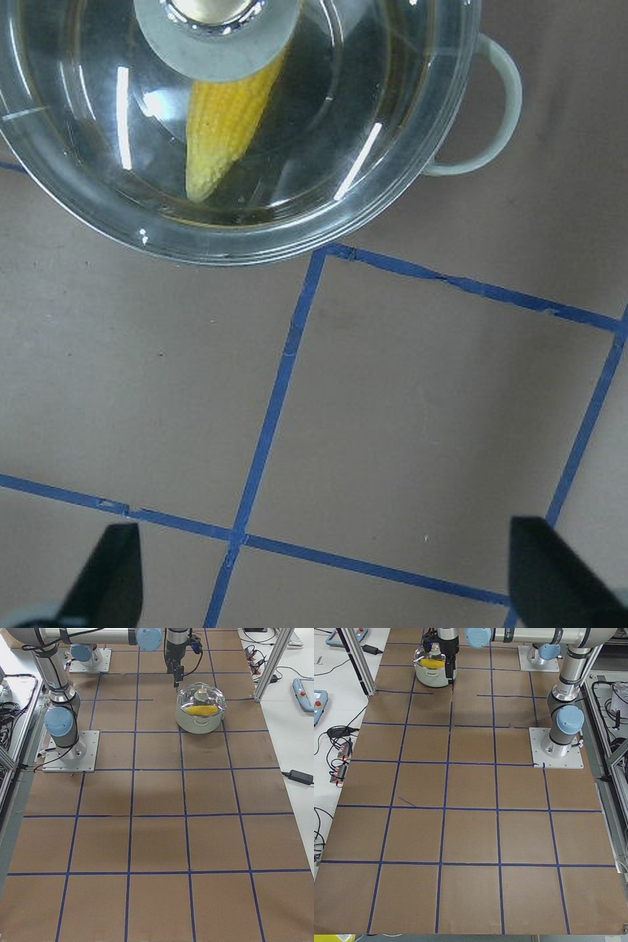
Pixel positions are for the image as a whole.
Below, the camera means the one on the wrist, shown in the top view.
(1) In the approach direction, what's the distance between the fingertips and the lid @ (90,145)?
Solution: roughly 7.5 inches
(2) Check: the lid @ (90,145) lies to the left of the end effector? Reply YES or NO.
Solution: YES
